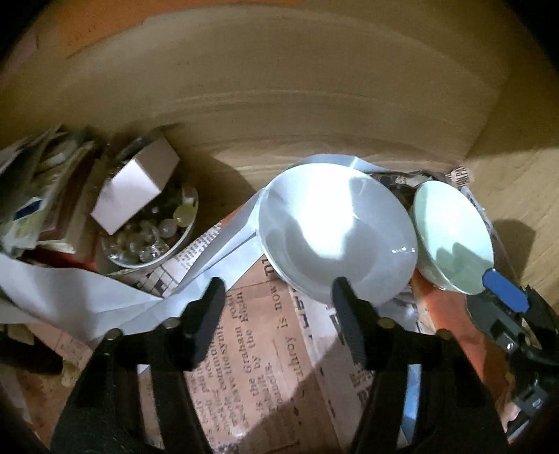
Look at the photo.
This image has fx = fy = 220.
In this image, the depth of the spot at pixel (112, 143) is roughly 5 inches.
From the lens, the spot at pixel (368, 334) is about 3 inches away.
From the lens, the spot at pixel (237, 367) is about 5 inches away.
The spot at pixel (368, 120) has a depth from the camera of 8 inches.
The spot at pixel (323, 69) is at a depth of 6 inches.
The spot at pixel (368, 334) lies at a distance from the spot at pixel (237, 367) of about 5 inches.
